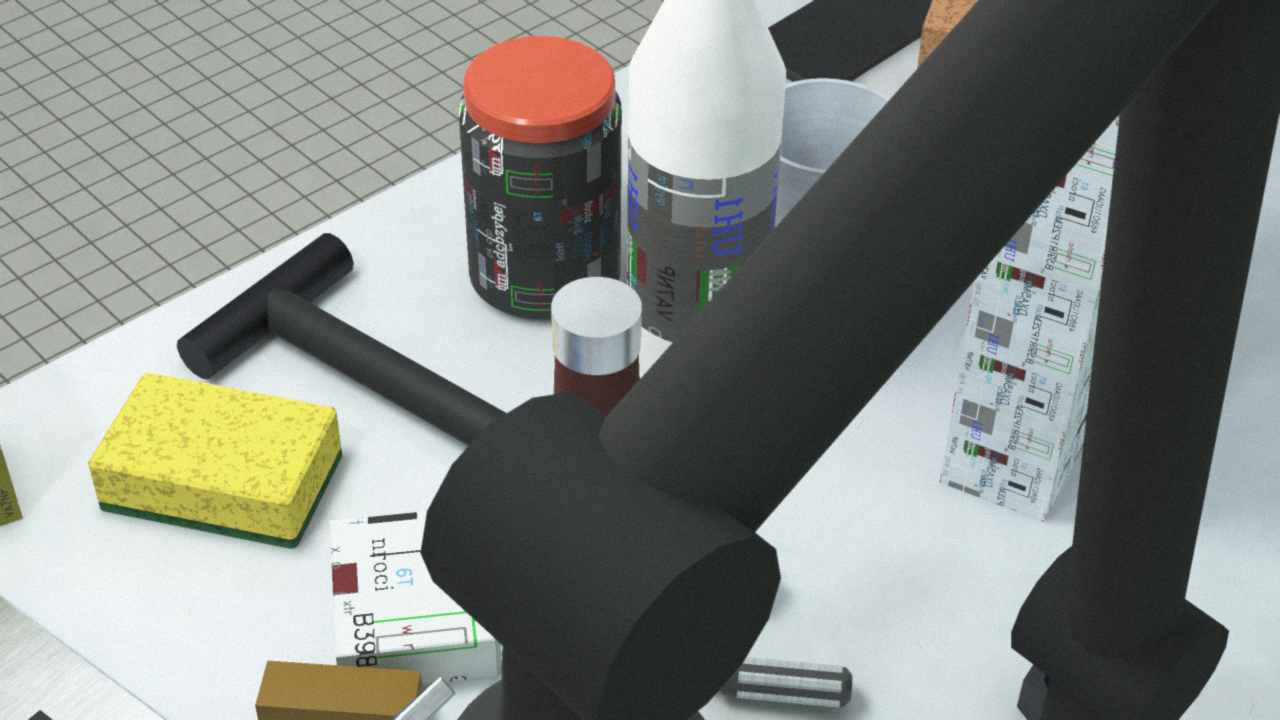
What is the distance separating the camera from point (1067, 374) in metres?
0.914

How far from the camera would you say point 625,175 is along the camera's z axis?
118.2 cm

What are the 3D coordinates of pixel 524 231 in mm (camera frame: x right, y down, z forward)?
(-61, -68, 1036)

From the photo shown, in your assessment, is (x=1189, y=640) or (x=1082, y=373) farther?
(x=1082, y=373)

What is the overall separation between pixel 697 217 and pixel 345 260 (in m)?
0.239

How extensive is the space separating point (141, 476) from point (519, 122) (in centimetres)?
25.8

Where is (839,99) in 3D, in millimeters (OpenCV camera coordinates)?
(115, -150, 1119)

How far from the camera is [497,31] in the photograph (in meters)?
2.522

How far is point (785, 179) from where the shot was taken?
106.9 cm

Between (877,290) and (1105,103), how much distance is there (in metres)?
0.071

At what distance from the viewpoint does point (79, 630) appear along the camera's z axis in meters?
0.925

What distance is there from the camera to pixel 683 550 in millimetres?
405

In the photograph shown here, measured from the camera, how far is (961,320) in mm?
1091

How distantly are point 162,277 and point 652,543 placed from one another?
6.045 ft

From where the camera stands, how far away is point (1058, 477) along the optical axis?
0.974 meters

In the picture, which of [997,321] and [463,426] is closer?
[997,321]

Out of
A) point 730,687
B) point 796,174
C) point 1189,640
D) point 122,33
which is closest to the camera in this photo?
point 1189,640
